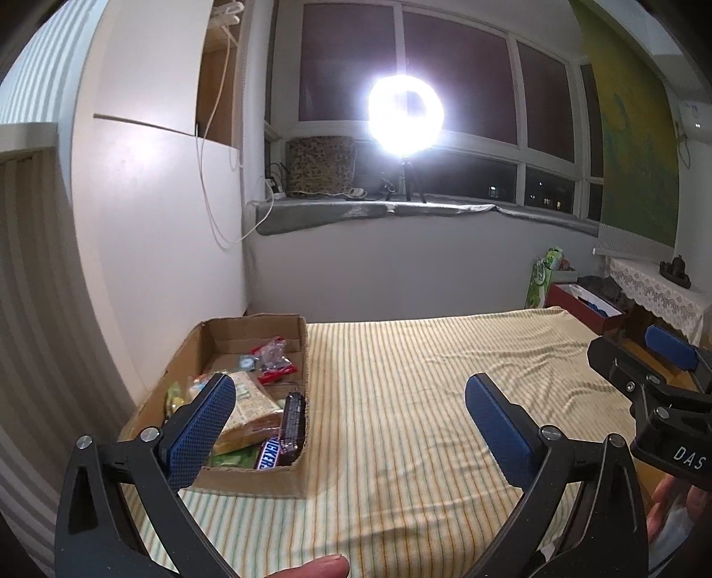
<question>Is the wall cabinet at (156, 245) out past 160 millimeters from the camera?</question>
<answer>Yes</answer>
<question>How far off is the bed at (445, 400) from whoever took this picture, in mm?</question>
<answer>Roughly 306 millimeters</answer>
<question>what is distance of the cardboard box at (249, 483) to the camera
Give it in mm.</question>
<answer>Roughly 167 millimeters</answer>
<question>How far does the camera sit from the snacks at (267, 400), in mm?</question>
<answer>Roughly 253 millimeters</answer>
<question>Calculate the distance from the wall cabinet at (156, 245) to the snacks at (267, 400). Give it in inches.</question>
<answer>Roughly 12 inches</answer>
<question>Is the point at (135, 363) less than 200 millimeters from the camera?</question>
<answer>No</answer>
